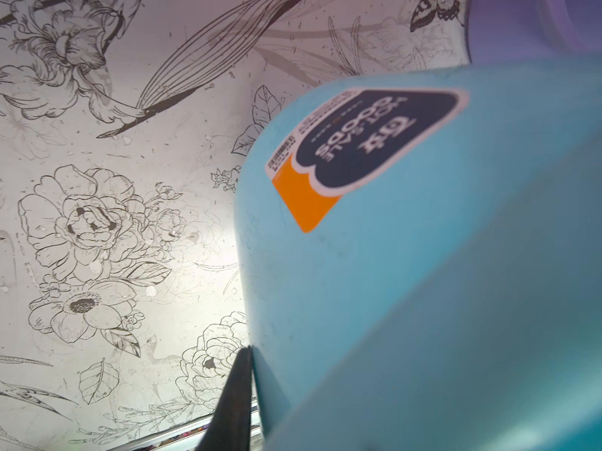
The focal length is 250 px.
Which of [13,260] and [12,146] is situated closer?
[12,146]

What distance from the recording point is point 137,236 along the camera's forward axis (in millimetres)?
231

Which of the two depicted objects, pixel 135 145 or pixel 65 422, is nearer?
pixel 135 145

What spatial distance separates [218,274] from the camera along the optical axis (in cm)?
27.1

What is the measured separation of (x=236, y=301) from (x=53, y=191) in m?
0.202

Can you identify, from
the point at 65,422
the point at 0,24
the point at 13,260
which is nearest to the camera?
the point at 0,24

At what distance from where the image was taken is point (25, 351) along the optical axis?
221 mm

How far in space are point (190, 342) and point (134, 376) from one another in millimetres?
71

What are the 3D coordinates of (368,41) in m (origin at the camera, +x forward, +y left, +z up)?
(0.261, -0.066, 0.172)

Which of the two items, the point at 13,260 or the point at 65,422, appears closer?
the point at 13,260

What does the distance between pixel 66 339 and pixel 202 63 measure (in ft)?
0.953

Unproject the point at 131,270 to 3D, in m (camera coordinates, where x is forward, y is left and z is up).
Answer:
(0.237, 0.172, -0.043)

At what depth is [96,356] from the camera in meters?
0.247

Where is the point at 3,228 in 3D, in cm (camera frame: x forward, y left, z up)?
(18.9, 26.2, -0.3)

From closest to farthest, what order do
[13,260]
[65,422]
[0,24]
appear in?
[0,24] → [13,260] → [65,422]

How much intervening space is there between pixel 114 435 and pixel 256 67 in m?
0.419

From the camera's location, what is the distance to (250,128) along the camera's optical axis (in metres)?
0.242

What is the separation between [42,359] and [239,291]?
0.690ft

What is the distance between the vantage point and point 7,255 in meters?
0.195

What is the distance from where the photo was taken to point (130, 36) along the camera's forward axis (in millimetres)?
189

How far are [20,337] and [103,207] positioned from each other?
0.152 meters

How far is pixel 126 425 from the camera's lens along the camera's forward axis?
28.1 cm

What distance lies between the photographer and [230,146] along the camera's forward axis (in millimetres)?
239
